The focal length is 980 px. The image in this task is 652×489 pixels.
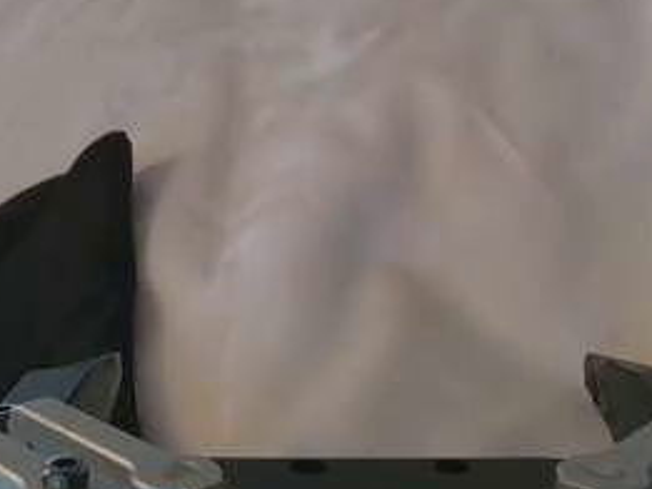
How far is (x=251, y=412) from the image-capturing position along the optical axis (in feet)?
0.818

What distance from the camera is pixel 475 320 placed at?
236 mm

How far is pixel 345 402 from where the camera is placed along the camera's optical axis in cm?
23.6

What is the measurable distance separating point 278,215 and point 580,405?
126mm

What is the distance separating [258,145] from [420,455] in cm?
18.2

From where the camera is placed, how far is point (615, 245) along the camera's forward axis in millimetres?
229

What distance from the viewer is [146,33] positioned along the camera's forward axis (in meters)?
0.555

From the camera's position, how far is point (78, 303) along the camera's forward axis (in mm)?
324

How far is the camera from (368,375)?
0.783ft

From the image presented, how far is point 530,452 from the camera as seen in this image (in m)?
0.203

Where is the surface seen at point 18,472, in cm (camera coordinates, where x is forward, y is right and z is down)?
(13.0, -4.0, 3.0)

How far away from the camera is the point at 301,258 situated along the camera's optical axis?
0.282m

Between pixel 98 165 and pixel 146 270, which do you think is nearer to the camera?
pixel 146 270

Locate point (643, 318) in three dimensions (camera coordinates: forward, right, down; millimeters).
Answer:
(212, 68, 15)

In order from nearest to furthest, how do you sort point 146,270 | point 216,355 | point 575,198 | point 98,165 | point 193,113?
point 575,198 → point 216,355 → point 146,270 → point 98,165 → point 193,113

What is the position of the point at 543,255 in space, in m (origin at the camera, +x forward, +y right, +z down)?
(0.239, 0.052, 0.002)

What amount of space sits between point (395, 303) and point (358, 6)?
0.714ft

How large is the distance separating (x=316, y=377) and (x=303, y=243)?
0.052m

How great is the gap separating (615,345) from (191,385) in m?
0.117

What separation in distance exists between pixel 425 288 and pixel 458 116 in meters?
0.065

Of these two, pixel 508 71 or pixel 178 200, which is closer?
pixel 508 71

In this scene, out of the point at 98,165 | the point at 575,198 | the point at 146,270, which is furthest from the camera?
the point at 98,165
